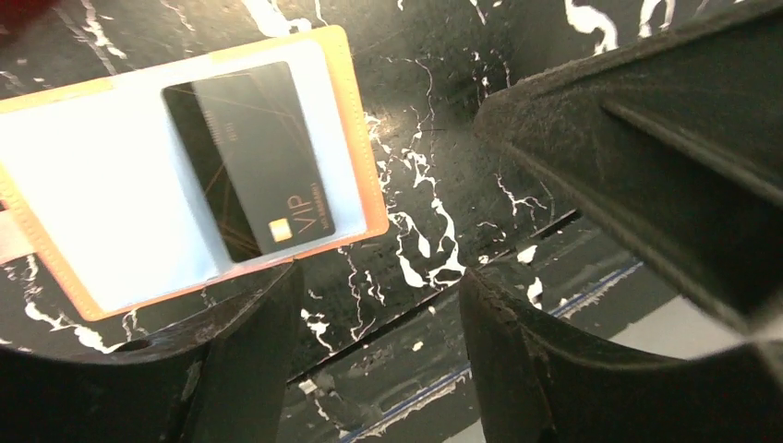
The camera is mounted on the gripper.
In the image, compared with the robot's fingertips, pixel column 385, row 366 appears lower.
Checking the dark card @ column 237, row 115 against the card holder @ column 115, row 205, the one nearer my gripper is the dark card.
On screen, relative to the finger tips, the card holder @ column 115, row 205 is higher.
